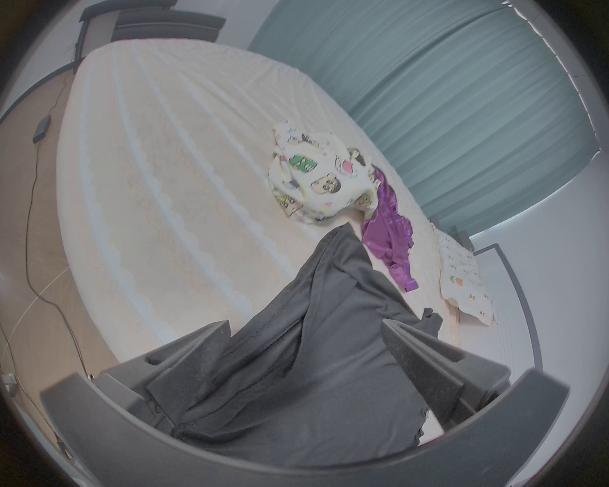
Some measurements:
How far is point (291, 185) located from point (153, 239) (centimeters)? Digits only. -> 20.3
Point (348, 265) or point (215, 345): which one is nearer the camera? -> point (215, 345)
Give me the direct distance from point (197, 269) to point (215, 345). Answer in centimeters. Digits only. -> 10.5
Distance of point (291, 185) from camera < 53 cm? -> yes
